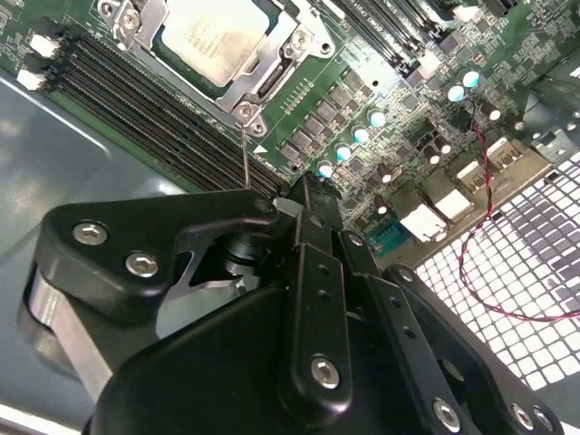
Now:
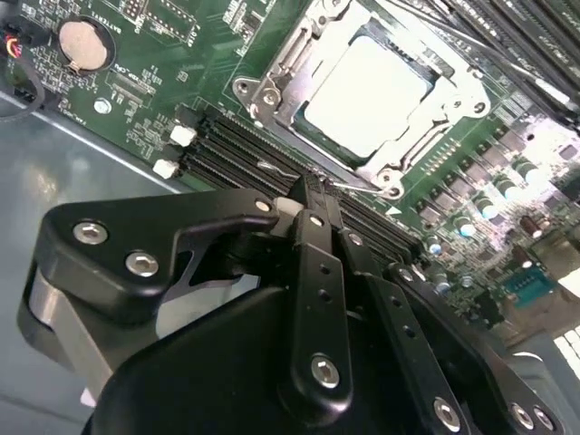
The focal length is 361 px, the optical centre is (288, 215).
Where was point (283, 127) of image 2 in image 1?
[147, 52]
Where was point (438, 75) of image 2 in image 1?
[280, 10]
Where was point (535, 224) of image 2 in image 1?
[389, 172]
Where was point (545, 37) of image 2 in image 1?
out of view
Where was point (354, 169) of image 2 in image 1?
[214, 100]
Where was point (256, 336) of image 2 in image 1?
on the gripper
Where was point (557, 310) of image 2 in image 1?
[410, 253]
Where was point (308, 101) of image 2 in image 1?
[164, 26]
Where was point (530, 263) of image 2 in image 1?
[385, 209]
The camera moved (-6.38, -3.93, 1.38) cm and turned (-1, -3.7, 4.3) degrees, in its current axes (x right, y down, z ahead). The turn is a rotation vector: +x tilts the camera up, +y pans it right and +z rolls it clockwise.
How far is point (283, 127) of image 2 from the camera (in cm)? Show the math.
Same point in image 1: (147, 52)
Lens distortion: small
Without the rotation = (147, 52) rotated by (1, 3.7, -4.3) degrees = (161, 58)
Shift in x = 161 − 283 = -122 px
Pixels from centre = 161 − 288 = -127 px
Depth = (focal length × move right − pixels from centre × move ahead) ÷ shift = (361 × (-6.38) − (-127) × 1.38) ÷ (-122) = (-2303.18 − (-175.26)) ÷ (-122) = -2127.92 ÷ (-122) = 17.4 cm
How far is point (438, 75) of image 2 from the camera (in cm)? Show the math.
Same point in image 1: (280, 10)
Lens distortion: small
Without the rotation = (280, 10) rotated by (1, 3.7, -4.3) degrees = (288, 2)
Shift in x = 288 − 438 = -150 px
Pixels from centre = 288 − 288 = 0 px
Depth = (focal length × move right − pixels from centre × move ahead) ÷ shift = (361 × (-6.38) − 0 × 1.38) ÷ (-150) = (-2303.18 − 0) ÷ (-150) = -2303.18 ÷ (-150) = 15.4 cm
